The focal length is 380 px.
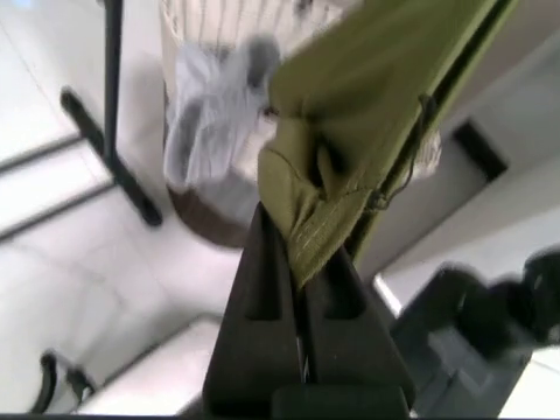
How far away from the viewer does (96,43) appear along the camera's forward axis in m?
1.00

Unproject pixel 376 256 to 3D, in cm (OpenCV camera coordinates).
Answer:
(26.4, 12.7, 106.6)

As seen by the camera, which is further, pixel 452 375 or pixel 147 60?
pixel 147 60

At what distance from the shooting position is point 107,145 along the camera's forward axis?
79.2 cm

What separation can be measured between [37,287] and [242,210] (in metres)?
0.43

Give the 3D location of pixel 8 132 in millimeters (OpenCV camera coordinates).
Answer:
(-612, -176, 805)

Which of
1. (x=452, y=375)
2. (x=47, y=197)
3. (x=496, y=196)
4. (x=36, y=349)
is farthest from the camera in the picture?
(x=496, y=196)

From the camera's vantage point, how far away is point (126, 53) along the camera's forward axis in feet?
3.35

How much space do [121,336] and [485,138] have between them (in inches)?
50.26

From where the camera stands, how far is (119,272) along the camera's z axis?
0.78 metres

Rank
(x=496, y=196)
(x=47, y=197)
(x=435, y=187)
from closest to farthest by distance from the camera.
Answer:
1. (x=47, y=197)
2. (x=496, y=196)
3. (x=435, y=187)

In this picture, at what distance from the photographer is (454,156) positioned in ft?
4.50

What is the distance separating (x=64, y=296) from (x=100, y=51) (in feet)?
2.19

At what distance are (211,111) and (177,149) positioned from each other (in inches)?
2.98

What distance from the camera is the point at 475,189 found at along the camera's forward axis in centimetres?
133.7

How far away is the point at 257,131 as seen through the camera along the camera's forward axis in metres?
0.50

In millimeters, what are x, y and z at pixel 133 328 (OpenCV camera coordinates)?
(-296, 240, 744)

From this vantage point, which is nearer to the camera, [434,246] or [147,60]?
[434,246]

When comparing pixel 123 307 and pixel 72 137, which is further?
pixel 72 137

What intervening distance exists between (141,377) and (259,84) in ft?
1.38

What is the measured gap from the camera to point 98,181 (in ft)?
2.75

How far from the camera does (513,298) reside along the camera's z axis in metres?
0.41

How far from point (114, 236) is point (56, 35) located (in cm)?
59.6
